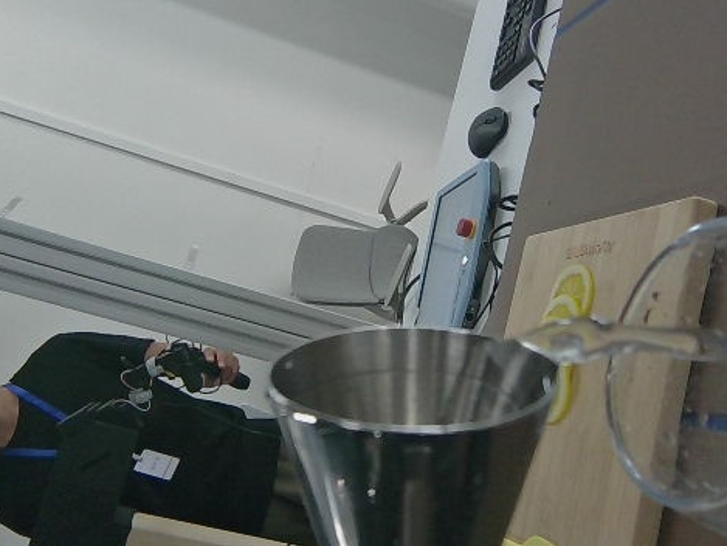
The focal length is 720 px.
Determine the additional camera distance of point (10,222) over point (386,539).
18.4 inches
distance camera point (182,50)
104.2 inches
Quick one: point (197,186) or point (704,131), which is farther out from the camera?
Point (197,186)
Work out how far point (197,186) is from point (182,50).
20.5 inches
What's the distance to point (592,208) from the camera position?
24.3 inches
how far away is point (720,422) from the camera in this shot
7.2 inches
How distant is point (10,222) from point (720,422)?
24.1 inches
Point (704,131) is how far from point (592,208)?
5.2 inches
